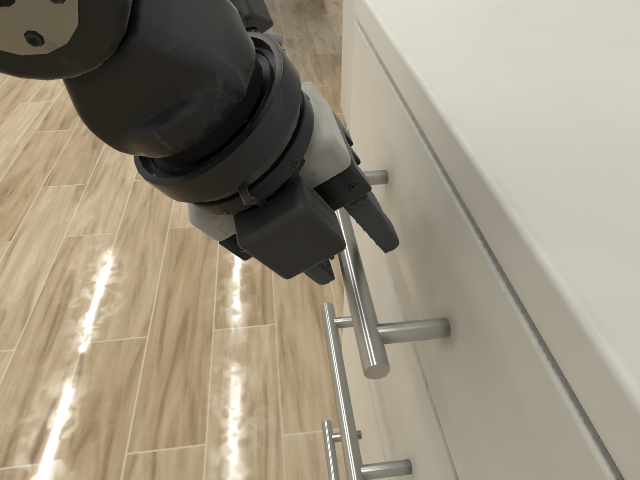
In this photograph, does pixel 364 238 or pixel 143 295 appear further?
pixel 143 295

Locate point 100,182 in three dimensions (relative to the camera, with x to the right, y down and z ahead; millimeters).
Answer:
(-568, -149, 1235)

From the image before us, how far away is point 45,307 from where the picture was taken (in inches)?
36.05

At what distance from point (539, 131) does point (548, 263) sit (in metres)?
0.08

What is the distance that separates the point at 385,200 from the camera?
33.1 cm

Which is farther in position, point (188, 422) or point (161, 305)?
point (161, 305)

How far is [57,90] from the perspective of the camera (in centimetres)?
166.6

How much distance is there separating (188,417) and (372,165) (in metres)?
0.56

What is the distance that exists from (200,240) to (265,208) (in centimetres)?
91.3

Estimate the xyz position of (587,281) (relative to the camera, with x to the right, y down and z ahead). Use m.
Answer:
(0.074, 0.011, 0.132)

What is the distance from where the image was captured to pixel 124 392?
777 millimetres

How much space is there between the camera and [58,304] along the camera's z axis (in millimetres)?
921

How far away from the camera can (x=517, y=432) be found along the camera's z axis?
0.16m

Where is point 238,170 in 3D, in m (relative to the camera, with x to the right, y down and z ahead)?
(-0.027, -0.023, 0.158)

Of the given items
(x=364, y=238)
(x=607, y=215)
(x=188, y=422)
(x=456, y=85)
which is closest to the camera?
(x=607, y=215)

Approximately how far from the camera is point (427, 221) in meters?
0.24

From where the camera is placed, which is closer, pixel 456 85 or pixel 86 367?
pixel 456 85

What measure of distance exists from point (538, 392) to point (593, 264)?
4.3 cm

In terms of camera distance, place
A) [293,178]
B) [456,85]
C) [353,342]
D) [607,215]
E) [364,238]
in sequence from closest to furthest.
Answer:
[607,215] < [293,178] < [456,85] < [364,238] < [353,342]

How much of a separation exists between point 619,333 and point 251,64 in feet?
0.43

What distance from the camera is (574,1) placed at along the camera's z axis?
335 mm

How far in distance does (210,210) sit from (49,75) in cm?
7.0

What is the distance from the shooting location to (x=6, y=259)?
1018 mm
